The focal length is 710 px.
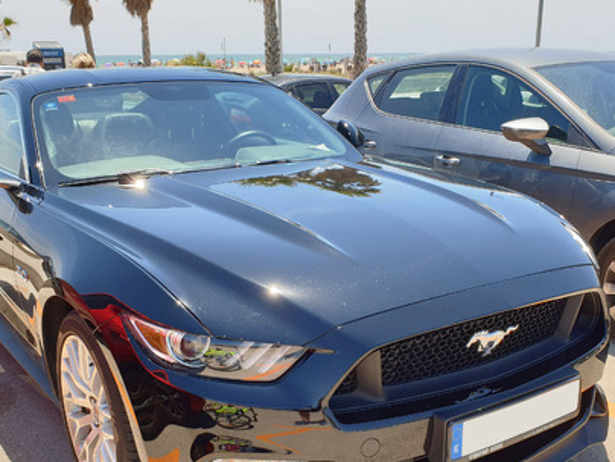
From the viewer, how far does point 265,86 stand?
3938 mm

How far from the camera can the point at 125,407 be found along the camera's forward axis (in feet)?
6.63

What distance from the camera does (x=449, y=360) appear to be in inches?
80.8

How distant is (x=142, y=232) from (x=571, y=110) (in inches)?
113

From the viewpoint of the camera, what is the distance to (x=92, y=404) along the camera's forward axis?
2304 mm

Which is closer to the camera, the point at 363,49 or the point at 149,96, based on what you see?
the point at 149,96

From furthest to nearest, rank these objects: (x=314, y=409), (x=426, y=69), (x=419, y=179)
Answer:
1. (x=426, y=69)
2. (x=419, y=179)
3. (x=314, y=409)

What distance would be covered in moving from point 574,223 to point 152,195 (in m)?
2.44

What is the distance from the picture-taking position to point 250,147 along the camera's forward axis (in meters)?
3.34

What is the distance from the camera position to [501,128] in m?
4.33

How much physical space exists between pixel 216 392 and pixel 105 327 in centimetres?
45

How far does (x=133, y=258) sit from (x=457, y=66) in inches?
133

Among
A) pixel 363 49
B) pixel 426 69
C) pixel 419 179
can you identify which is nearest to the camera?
pixel 419 179

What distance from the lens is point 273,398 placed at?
1820mm

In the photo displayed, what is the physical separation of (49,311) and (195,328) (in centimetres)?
89

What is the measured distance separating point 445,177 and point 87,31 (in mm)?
38430

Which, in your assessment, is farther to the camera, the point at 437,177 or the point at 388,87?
the point at 388,87

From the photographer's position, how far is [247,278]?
6.63ft

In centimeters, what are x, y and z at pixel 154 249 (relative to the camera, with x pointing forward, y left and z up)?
(221, 47, -6)

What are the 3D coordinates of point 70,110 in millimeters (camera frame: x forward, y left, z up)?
(3186, 1049, 532)

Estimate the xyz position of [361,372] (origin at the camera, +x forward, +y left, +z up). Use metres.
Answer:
(1.92, -0.15, -0.39)

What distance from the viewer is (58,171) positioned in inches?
115

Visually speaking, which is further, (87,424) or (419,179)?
(419,179)
